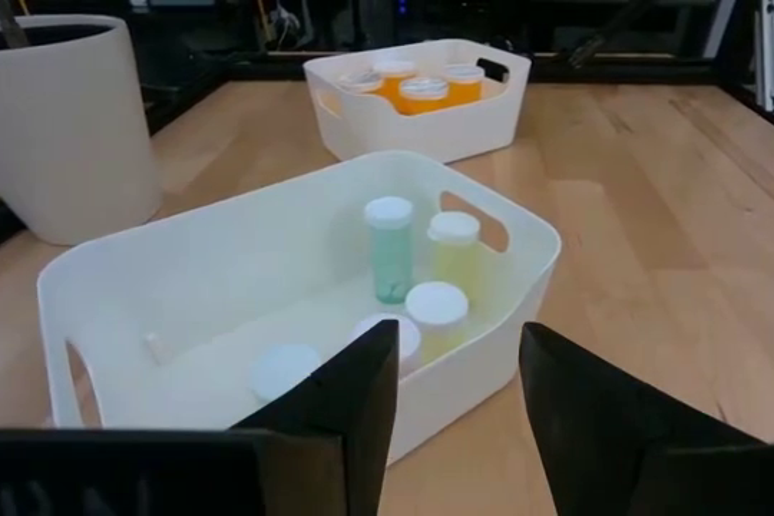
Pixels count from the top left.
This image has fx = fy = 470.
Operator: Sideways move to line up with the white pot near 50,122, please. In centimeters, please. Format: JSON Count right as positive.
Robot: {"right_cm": -24.8}
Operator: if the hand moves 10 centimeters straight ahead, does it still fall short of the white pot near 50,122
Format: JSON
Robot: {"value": true}
